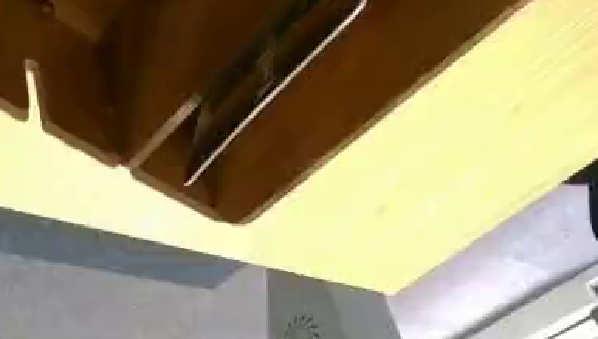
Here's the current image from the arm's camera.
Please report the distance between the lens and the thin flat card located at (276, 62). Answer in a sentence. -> The distance between the lens and the thin flat card located at (276, 62) is 14.1 centimeters.
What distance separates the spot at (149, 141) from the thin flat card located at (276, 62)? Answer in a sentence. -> Taking depth into account, the spot at (149, 141) and the thin flat card located at (276, 62) are 5.5 centimeters apart.
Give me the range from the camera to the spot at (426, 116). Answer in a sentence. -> In camera coordinates, the spot at (426, 116) has a depth of 41.1 centimeters.
